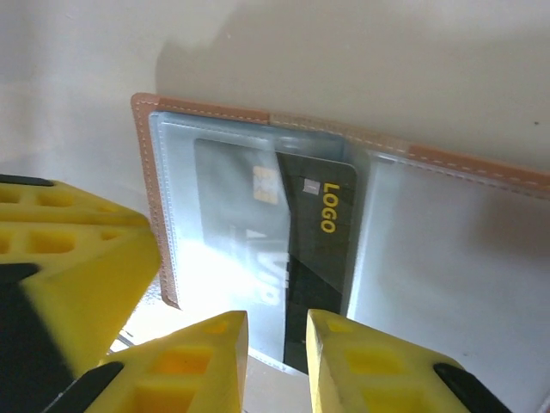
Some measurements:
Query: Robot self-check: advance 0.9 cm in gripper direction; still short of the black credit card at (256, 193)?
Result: yes
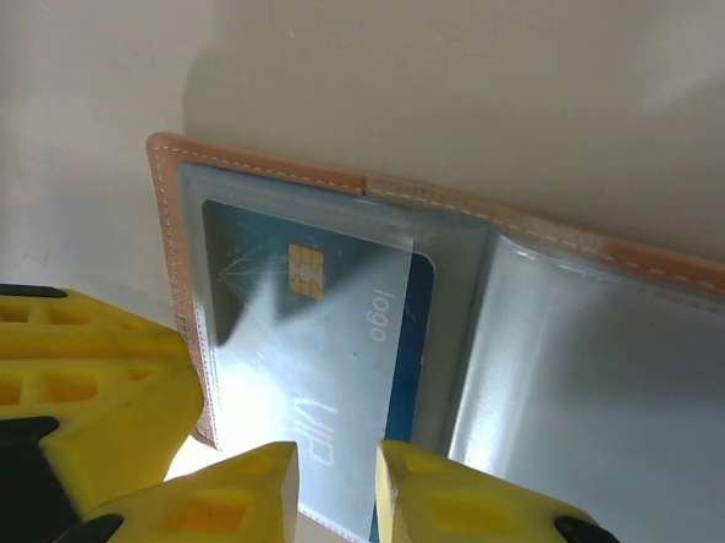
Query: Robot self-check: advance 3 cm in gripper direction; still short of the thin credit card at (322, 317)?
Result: no
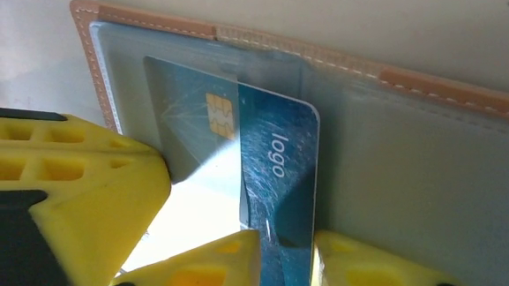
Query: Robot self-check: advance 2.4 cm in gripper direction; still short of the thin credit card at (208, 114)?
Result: no
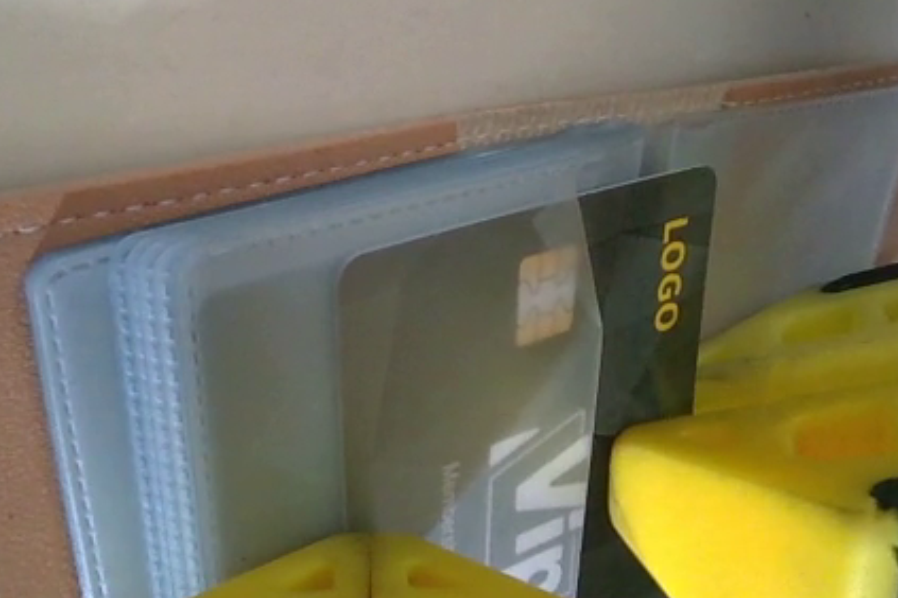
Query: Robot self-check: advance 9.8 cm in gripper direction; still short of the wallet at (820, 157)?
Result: no
